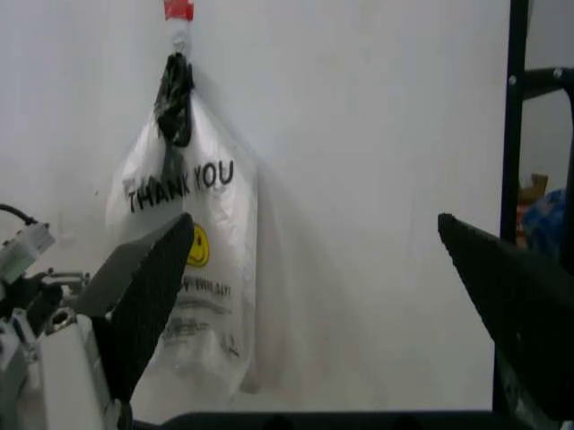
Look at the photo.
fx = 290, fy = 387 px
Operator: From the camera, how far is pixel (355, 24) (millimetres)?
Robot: ~439 mm
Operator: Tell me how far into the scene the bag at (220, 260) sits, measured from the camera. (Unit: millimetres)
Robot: ~458 mm
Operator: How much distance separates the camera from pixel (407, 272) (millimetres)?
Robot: ~464 mm
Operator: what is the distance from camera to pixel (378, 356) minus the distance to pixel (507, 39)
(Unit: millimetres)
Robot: ~99 mm
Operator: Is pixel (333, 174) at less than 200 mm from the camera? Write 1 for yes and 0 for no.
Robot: 0
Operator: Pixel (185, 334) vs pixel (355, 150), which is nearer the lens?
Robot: pixel (355, 150)
